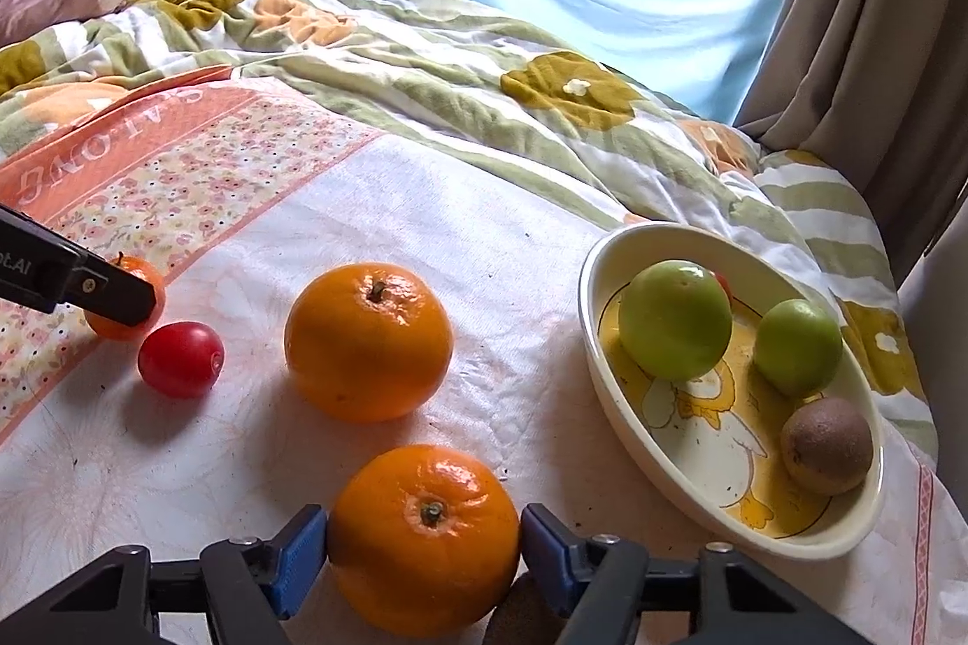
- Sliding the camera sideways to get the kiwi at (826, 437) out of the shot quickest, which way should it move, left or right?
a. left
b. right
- a.
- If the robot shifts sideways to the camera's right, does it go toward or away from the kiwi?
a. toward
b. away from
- a.
